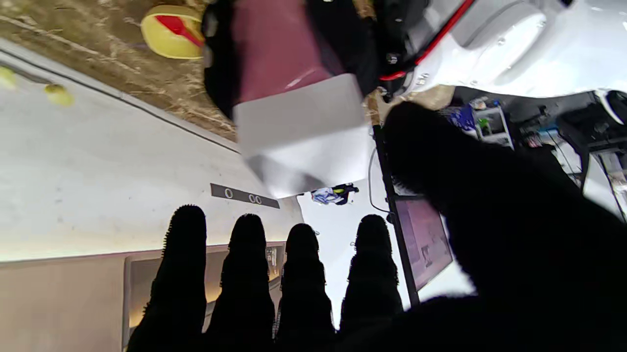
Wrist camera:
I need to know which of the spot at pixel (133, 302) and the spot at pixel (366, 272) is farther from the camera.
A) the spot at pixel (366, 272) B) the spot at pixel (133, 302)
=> B) the spot at pixel (133, 302)
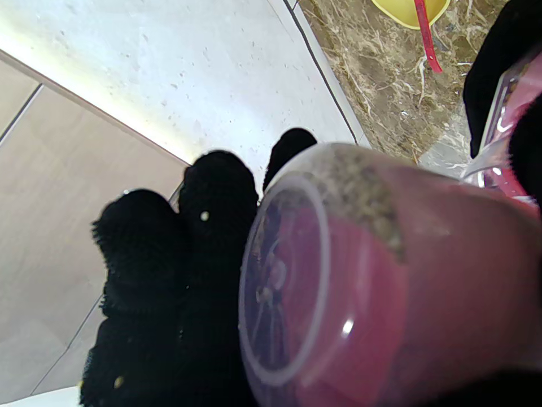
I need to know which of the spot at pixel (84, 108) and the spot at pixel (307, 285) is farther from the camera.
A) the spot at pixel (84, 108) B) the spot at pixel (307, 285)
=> A) the spot at pixel (84, 108)
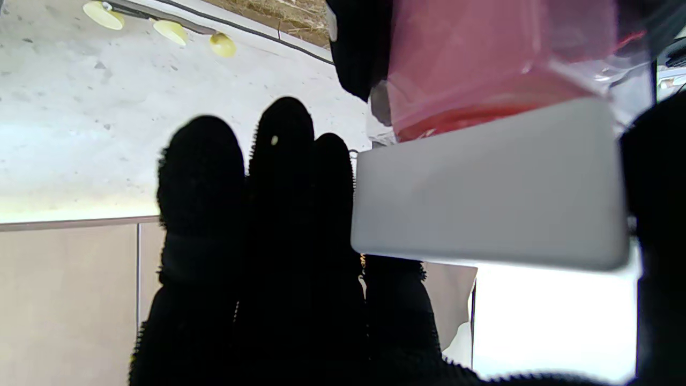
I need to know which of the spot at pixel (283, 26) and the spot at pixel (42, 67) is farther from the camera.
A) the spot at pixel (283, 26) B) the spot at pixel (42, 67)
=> A) the spot at pixel (283, 26)
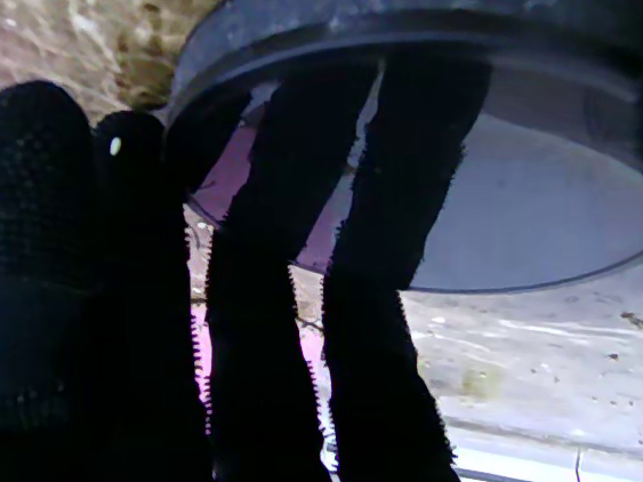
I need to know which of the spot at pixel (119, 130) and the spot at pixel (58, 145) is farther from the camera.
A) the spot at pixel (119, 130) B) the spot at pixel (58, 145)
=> A) the spot at pixel (119, 130)
